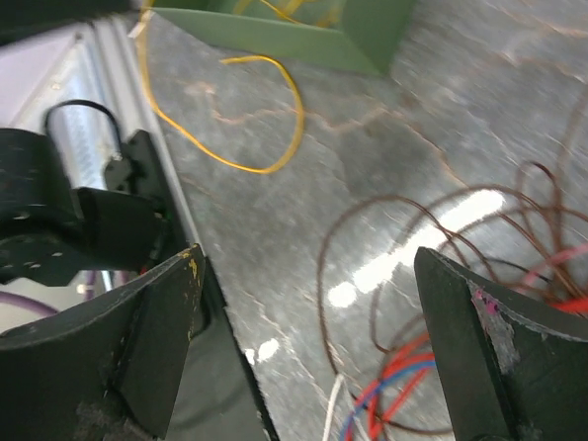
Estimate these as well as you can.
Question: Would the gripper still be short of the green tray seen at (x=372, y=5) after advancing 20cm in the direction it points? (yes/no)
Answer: No

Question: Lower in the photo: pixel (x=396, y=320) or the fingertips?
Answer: Pixel (x=396, y=320)

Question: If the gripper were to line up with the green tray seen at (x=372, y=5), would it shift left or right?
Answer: Right

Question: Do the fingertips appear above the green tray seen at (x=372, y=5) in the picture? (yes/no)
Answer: No

